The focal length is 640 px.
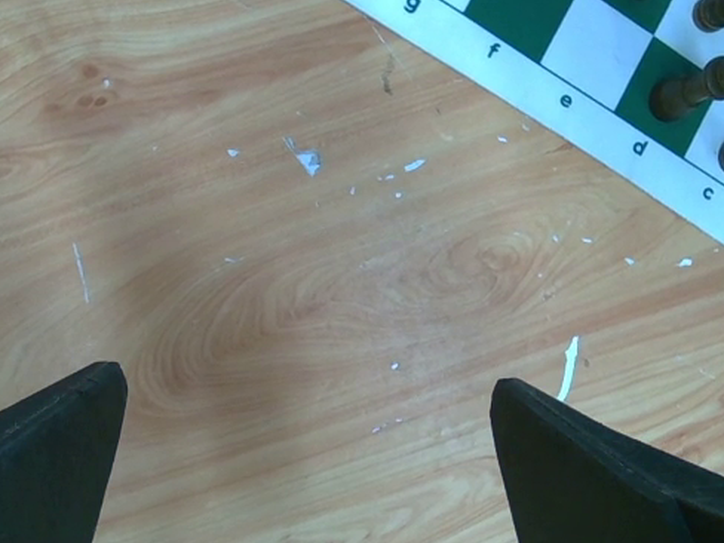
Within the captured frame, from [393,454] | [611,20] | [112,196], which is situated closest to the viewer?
[112,196]

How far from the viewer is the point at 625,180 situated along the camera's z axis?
0.277 metres

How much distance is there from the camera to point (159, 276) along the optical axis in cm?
23.3

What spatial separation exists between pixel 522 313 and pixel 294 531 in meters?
0.126

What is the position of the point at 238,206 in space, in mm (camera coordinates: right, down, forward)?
(-47, -24, 240)

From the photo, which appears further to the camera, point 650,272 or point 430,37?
point 650,272

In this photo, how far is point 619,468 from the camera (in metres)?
0.092

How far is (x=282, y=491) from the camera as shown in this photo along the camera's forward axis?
243 millimetres

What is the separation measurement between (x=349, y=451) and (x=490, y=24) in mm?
177

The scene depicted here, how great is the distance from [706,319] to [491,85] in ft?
0.450

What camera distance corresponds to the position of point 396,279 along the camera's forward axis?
0.833 feet

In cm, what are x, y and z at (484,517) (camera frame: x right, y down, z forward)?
(5.0, 10.1, 26.2)

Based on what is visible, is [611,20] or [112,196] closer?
[112,196]

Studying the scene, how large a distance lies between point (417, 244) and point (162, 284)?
10.0 cm

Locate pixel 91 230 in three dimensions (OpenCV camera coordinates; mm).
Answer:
(-99, -15, 227)

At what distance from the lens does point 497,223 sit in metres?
0.264

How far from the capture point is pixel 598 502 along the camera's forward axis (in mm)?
95

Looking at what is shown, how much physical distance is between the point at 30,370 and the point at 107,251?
0.052m

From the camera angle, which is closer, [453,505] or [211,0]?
[211,0]

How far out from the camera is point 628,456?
0.097 meters

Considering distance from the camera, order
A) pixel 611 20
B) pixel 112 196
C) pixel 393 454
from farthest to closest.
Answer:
pixel 611 20 → pixel 393 454 → pixel 112 196

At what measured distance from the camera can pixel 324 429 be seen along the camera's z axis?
9.72 inches

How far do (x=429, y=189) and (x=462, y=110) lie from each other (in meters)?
0.034
